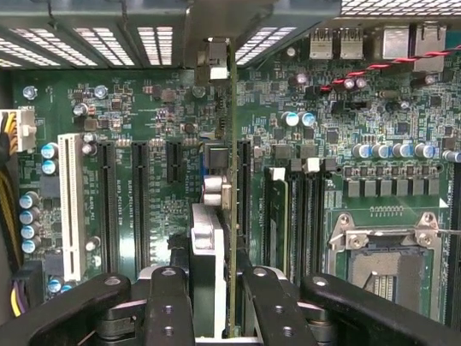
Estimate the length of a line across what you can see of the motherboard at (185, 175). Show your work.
Real span ≈ 27.5 cm
Opposite edges: (19, 168), (454, 188)
Span in pixels = √((454 - 19)² + (188 - 168)²) = 435 px
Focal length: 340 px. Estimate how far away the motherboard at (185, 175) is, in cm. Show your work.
Depth = focal length × real span / span in pixels = 340 × 27.5 / 435 = 21.5 cm
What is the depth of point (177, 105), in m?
0.204
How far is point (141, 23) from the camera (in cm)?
10.4
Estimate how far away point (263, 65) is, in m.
0.204
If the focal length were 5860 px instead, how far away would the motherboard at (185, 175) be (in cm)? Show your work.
Depth = focal length × real span / span in pixels = 5860 × 27.5 / 435 = 370.5 cm
